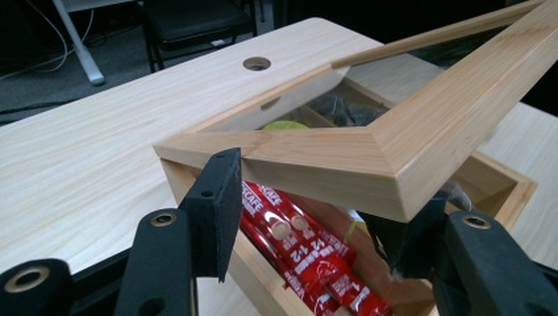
Operator: What's the depth to the surface at (16,99)?
Robot: 143.1 centimeters.
Operator: What's the depth to the surface at (142,195)?
Robot: 30.6 centimeters.
Operator: What's the depth to the surface at (95,161)?
Robot: 33.7 centimeters.
